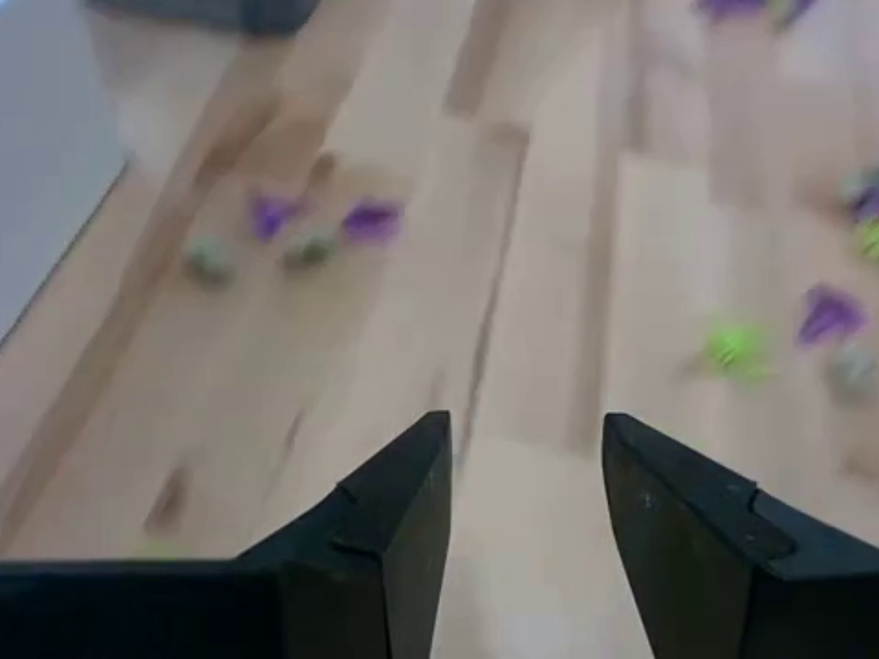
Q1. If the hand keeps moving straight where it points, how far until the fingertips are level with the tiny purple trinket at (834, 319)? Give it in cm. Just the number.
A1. 13.6

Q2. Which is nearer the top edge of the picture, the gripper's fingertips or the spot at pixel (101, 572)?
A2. the gripper's fingertips

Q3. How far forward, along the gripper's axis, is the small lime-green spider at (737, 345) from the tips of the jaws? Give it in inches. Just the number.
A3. 4.7

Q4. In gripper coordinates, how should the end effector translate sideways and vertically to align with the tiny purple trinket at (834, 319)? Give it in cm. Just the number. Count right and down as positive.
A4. [13.8, 2.2]

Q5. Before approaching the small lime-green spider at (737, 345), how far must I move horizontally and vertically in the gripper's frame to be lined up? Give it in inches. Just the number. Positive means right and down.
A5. [3.6, 1.1]

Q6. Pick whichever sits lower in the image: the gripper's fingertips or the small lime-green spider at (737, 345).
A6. the gripper's fingertips

